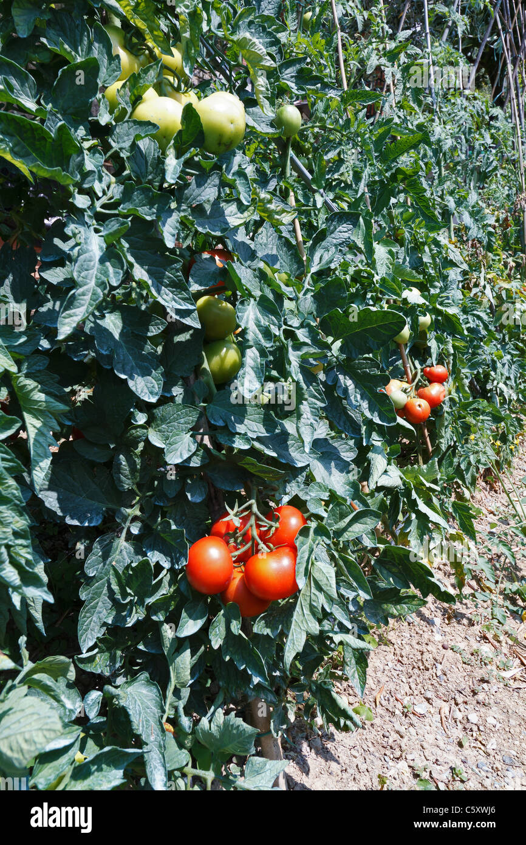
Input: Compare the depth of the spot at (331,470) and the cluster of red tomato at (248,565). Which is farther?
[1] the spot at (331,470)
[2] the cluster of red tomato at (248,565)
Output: 1
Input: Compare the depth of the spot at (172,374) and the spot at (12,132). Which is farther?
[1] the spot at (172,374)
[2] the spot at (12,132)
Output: 1
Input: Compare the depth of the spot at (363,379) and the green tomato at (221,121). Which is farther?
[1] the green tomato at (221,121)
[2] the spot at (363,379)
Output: 2
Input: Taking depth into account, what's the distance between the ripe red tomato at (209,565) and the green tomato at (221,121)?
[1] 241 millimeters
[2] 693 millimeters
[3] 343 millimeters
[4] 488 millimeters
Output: 4
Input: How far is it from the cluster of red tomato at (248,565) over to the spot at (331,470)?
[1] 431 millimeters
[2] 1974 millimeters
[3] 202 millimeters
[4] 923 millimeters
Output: 3
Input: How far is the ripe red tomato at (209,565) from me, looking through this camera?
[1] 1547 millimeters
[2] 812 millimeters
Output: 2
